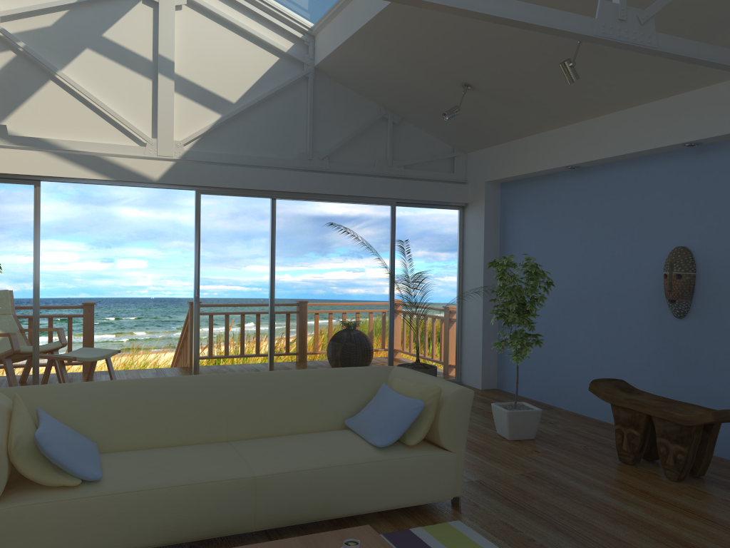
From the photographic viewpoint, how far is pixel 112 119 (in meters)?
5.55

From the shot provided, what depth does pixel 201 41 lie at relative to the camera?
5.84 metres

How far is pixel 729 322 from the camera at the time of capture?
14.3ft

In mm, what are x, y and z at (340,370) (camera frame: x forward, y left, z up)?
(3923, 153, -599)

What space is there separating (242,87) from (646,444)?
15.0 feet

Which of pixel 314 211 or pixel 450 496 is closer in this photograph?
pixel 450 496

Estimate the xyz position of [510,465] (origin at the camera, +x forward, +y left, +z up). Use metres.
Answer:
(4.15, -0.95, -1.26)

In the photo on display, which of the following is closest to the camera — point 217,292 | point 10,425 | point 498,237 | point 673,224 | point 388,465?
point 10,425

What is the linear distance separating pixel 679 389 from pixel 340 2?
420 cm

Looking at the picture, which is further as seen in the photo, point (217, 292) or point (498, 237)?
point (498, 237)

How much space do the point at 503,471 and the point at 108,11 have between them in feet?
16.3

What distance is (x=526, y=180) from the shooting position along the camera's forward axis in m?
6.36

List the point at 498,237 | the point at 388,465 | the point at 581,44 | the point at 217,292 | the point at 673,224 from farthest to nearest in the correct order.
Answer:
the point at 498,237 → the point at 217,292 → the point at 673,224 → the point at 581,44 → the point at 388,465

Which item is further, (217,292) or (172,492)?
(217,292)

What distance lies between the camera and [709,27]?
375 cm

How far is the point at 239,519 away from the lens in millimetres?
2855

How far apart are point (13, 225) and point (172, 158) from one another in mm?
1422

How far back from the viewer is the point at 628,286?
16.9ft

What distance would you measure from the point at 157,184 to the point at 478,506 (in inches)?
154

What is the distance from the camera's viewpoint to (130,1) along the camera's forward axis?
5.59m

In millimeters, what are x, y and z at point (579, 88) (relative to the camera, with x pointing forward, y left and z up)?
(4906, -1662, 1436)

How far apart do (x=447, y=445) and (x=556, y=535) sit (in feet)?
2.21

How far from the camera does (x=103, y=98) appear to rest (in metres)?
5.51
